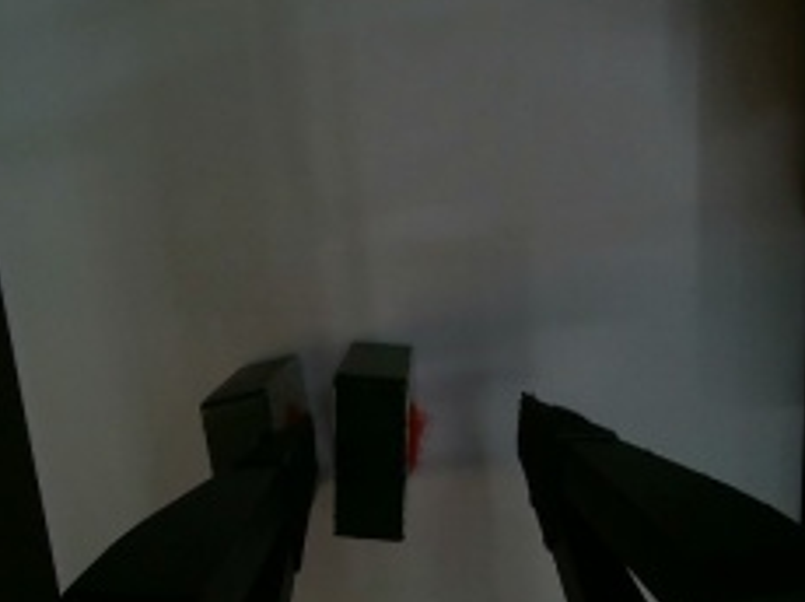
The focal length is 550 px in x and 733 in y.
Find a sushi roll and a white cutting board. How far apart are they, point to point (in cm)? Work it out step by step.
Sushi roll: pixel (369, 439), depth ~ 15.4 cm
White cutting board: pixel (467, 166), depth ~ 17.2 cm
Difference in the image plane ~ 6.9 cm
Depth difference = 17.2 - 15.4 = 1.8 cm
Distance = sqrt(difference in the image plane**2 + depth difference**2) = sqrt(6.9**2 + 1.8**2) = 7.1 cm
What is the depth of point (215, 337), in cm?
18.9
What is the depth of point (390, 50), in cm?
16.8
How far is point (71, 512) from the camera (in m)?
0.21
